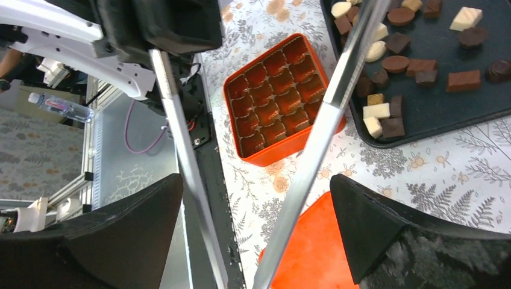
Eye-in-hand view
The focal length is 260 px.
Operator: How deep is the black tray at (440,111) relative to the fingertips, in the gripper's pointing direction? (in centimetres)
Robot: 18cm
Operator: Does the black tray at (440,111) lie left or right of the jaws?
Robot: right
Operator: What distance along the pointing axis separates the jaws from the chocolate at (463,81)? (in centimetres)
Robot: 20cm
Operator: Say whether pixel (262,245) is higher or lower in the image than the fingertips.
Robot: lower
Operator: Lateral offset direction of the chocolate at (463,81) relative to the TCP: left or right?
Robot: right
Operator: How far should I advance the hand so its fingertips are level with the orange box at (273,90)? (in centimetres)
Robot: 30cm
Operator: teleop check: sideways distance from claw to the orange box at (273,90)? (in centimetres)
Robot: 3cm right
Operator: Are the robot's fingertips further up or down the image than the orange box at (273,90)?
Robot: down
